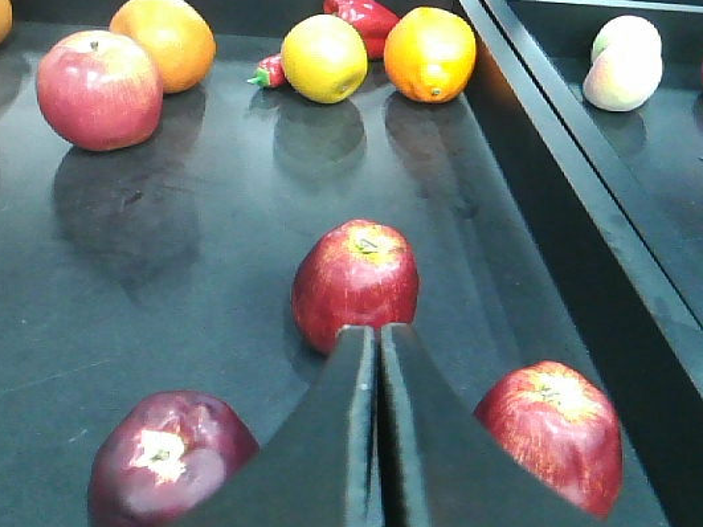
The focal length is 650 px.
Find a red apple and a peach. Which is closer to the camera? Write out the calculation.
Red apple: pixel (355, 282), depth ≈ 36.1 cm
Peach: pixel (618, 61), depth ≈ 67.4 cm
Depths: 36.1 < 67.4
Closer to the camera: red apple
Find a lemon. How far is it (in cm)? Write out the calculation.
Position in the image: (323, 58)
Edge pixels: (292, 27), (355, 90)
Size in the image = sqrt((355 - 292)^2 + (90 - 27)^2) = 89 px
Physical size ≈ 8.4 cm
Depth = focal length * physical size / size in the image = 650 * 8.4 / 89 = 61.3 cm
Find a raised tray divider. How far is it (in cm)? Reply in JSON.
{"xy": [573, 178], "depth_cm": 47.3}
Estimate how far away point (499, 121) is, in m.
0.61
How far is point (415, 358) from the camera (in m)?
0.10
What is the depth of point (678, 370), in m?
0.34
